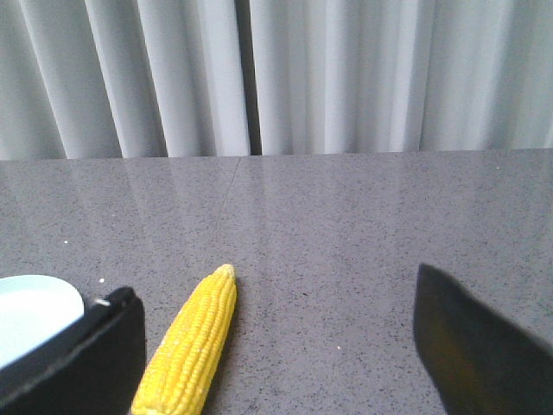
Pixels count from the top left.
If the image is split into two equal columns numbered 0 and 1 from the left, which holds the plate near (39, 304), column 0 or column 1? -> column 0
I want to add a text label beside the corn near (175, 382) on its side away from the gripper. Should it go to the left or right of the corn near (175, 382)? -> left
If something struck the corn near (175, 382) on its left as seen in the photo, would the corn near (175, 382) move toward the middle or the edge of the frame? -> the middle
